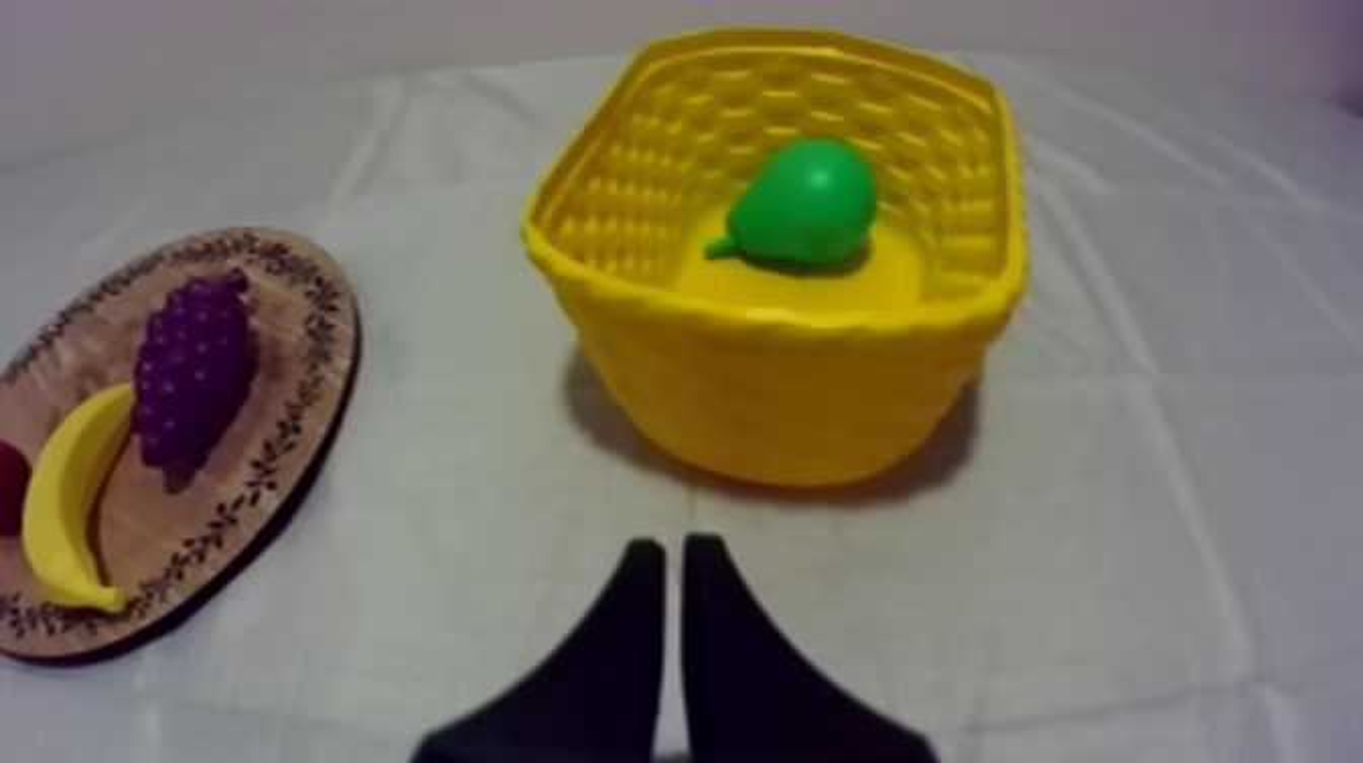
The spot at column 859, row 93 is 2.9 in above the tabletop.
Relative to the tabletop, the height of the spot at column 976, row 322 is 3.9 in.
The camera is 10.4 in above the tabletop.
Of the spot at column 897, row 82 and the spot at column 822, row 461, the spot at column 897, row 82 is higher.
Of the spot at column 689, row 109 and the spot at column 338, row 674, the spot at column 689, row 109 is higher.
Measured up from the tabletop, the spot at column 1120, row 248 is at 0.0 in.
